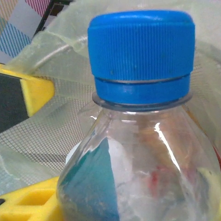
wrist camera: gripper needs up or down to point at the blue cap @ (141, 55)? up
